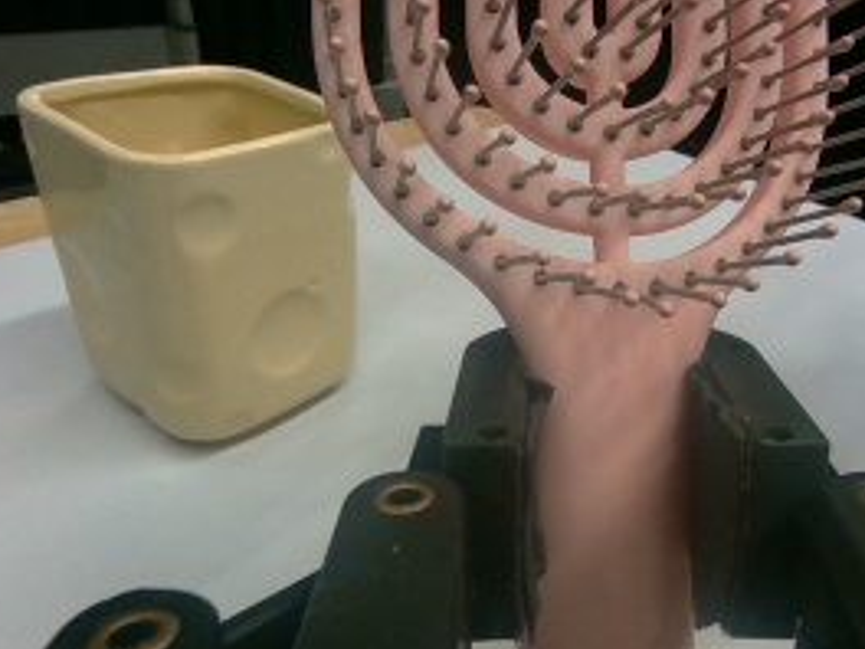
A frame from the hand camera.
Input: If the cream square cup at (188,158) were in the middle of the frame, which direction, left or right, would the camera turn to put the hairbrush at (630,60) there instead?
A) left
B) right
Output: B
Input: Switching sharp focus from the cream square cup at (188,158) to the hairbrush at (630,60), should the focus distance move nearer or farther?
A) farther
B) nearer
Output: B
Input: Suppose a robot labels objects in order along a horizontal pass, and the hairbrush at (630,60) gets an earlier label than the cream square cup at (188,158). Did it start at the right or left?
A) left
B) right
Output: B
